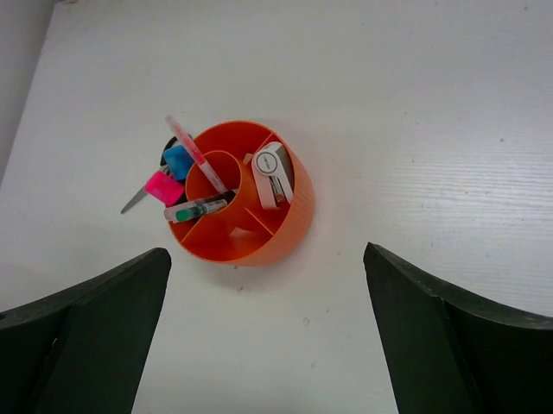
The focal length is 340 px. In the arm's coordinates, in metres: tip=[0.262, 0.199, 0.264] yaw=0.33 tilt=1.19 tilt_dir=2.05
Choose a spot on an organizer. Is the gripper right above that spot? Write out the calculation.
Organizer: pixel (243, 235)
Spot straight below the gripper: (358, 287)
Error right in the picture ≈ -0.112 m
Error up in the picture ≈ 0.058 m
Picture right, in the arm's axes = (cos(yaw), sin(yaw)) = (cos(0.33), sin(0.33)) = (0.946, 0.324)
Picture up, in the arm's axes = (-sin(yaw), cos(yaw)) = (-0.324, 0.946)
Move = error right · picture right + error up · picture up = -0.112 · (0.946, 0.324) + 0.058 · (-0.324, 0.946) = (-0.125, 0.019) m
New position = tip + move = (0.262, 0.199) + (-0.125, 0.019) = (0.137, 0.218) m
Distance to move = √((-0.125)² + 0.019²) = 0.126 m
Lined up (within 0.02 m)? 0.126 ≥ 0.02, so no
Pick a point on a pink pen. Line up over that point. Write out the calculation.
Pink pen: pixel (191, 147)
Spot straight below the gripper: (358, 287)
Error right in the picture ≈ -0.116 m
Error up in the picture ≈ 0.120 m
Picture right, in the arm's axes = (cos(yaw), sin(yaw)) = (cos(0.33), sin(0.33)) = (0.946, 0.324)
Picture up, in the arm's axes = (-sin(yaw), cos(yaw)) = (-0.324, 0.946)
Move = error right · picture right + error up · picture up = -0.116 · (0.946, 0.324) + 0.120 · (-0.324, 0.946) = (-0.149, 0.076) m
New position = tip + move = (0.262, 0.199) + (-0.149, 0.076) = (0.113, 0.275) m
Distance to move = √((-0.149)² + 0.076²) = 0.167 m
Already lined up (within 0.02 m)? 0.167 ≥ 0.02, so no
